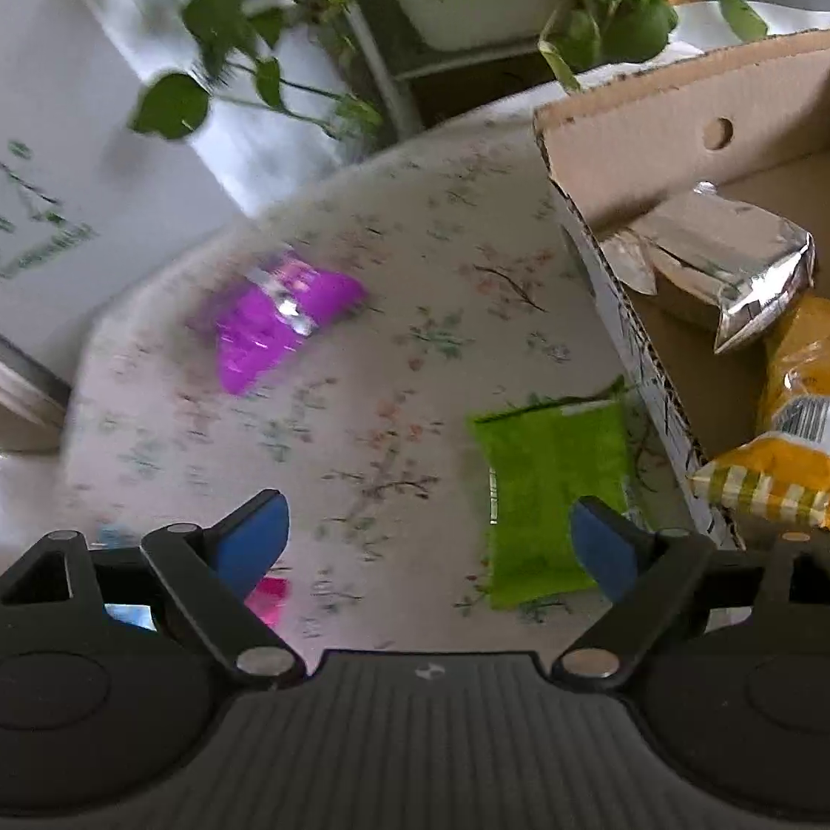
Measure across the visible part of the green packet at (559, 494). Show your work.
Actual size ≈ 5.4 cm
Endpoints: (490, 502), (627, 487)
Size in the image = √((627 - 490)² + (502 - 487)²) = 138 px
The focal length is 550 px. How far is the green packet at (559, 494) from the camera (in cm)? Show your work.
Distance from the camera = focal length · actual size / size in the image = 550 · 5.4 / 138 = 21.5 cm
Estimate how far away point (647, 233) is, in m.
0.22
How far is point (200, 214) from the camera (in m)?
0.40
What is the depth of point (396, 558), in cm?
22.6
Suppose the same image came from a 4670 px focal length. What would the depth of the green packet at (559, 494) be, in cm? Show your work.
Distance from the camera = focal length · actual size / size in the image = 4670 · 5.4 / 138 = 182.7 cm
